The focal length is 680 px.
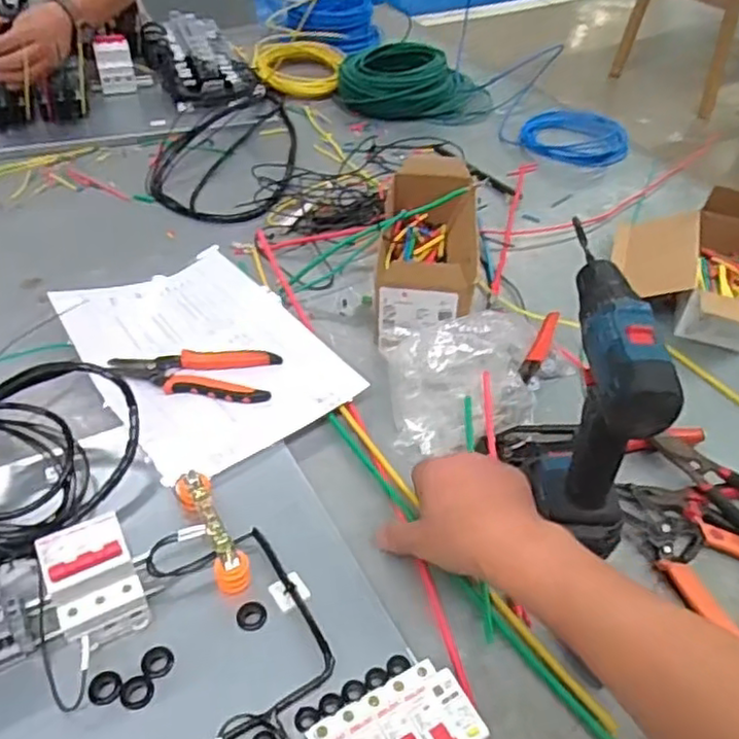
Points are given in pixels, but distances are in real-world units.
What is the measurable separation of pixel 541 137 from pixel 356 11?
0.546 meters

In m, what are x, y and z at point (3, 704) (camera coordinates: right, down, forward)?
(-0.239, 0.219, 0.443)

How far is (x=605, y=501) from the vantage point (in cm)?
53.4

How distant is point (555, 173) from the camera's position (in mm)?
1028

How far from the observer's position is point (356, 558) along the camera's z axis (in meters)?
0.546

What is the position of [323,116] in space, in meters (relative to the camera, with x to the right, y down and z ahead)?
(-0.077, -0.424, 1.137)

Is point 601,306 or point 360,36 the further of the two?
point 360,36

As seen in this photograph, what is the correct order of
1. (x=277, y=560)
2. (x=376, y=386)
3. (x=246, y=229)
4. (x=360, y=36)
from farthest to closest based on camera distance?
(x=360, y=36), (x=246, y=229), (x=376, y=386), (x=277, y=560)

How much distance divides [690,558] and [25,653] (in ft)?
1.698

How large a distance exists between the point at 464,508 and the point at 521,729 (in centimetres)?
15.9

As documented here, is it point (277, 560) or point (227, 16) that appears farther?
point (227, 16)

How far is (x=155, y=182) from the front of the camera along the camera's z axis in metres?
0.945

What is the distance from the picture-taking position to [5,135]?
101.7 centimetres

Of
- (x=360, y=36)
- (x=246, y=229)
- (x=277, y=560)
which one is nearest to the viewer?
(x=277, y=560)

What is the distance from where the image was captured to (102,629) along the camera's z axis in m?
0.469

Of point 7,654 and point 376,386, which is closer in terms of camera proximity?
point 7,654

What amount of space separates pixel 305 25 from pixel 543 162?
62.8 cm

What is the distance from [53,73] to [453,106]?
63.0 cm

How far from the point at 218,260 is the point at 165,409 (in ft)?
0.779

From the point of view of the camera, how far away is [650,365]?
1.385 feet

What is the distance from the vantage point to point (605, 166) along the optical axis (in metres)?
1.072

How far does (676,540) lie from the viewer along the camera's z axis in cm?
57.1

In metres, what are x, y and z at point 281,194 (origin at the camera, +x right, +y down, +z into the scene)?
(-0.120, -0.240, 0.924)
